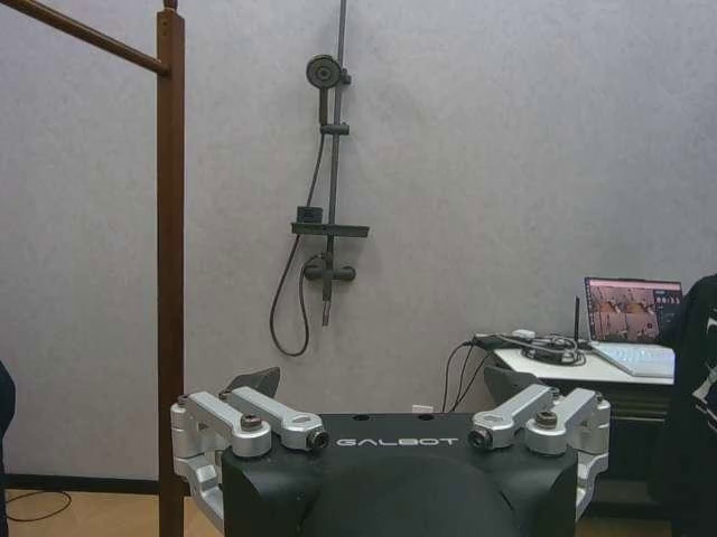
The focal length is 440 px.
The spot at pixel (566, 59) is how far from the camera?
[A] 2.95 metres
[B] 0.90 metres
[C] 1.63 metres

[C]

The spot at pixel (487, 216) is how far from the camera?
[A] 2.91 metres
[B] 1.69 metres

[B]

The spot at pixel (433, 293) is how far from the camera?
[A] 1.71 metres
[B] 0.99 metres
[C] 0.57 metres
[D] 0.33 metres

[A]

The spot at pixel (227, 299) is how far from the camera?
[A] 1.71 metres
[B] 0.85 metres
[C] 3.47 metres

[A]

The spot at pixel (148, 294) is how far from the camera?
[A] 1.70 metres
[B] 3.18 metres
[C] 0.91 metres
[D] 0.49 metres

[A]

